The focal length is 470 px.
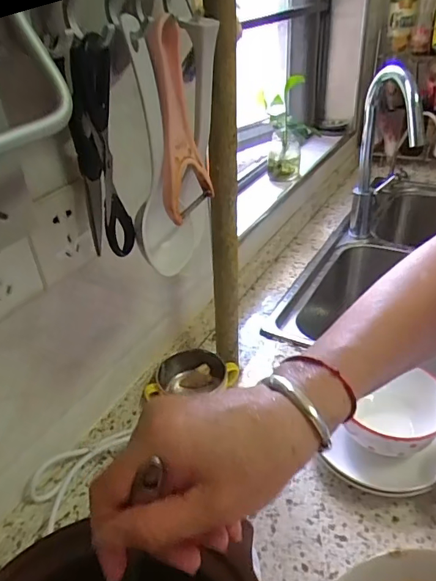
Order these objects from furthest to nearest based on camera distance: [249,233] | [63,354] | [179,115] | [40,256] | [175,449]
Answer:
[249,233]
[63,354]
[40,256]
[179,115]
[175,449]

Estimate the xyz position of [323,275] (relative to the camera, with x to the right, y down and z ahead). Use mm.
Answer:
(215, -30, 945)

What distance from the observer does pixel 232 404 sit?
238 mm

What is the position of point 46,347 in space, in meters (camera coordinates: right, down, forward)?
(-0.177, 0.059, 0.480)

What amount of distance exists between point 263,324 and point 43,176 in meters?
0.460

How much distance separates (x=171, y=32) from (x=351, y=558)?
19.97 inches

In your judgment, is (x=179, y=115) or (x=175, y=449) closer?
(x=175, y=449)

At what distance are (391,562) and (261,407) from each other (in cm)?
10.7

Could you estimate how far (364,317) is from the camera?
0.280 m

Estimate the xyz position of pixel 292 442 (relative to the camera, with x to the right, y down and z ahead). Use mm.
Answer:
(37, 75, 228)

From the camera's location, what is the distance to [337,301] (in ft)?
3.377

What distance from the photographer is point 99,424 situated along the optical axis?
0.584 meters

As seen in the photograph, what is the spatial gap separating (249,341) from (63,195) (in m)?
0.403

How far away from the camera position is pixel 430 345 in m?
0.290

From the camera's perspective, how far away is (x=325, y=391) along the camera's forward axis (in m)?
0.248

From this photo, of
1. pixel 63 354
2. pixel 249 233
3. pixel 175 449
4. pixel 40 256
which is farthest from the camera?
pixel 249 233

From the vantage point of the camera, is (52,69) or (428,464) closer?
(52,69)

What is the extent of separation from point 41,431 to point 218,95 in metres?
0.400

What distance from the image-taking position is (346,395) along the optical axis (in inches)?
9.75

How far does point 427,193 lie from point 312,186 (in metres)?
0.314

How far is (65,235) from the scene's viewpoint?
1.502 feet

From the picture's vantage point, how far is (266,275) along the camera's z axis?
0.905 meters

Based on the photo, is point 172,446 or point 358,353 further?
point 358,353
